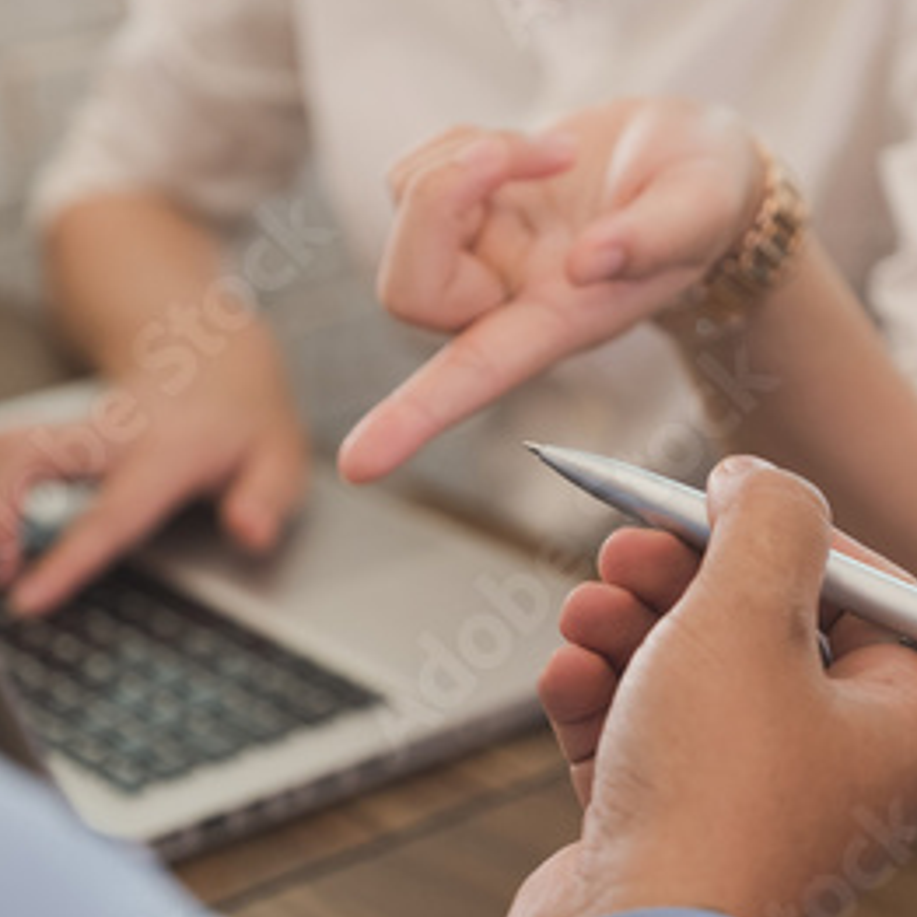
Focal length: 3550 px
The distance between the camera and pixel (803,278) comes out to 102 cm.
Relative to the camera, the pen near (880,603) sits at a depth of 77 cm.
The distance from the pen near (880,603) to the gold watch near (747,260) is 25 cm.
